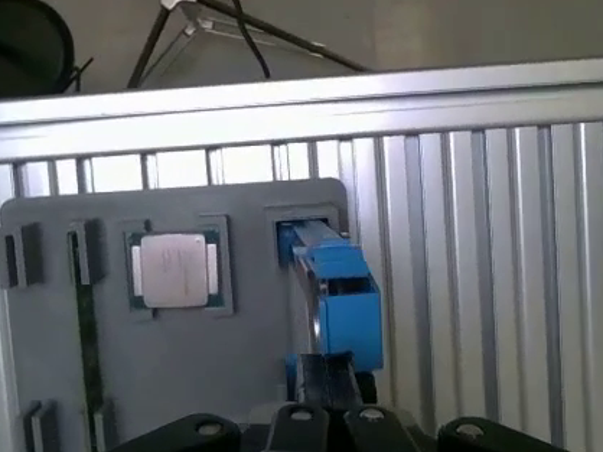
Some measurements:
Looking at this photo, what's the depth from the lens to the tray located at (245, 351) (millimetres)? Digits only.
340
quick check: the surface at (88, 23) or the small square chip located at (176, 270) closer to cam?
small square chip located at (176, 270)
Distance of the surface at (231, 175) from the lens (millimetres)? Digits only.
339
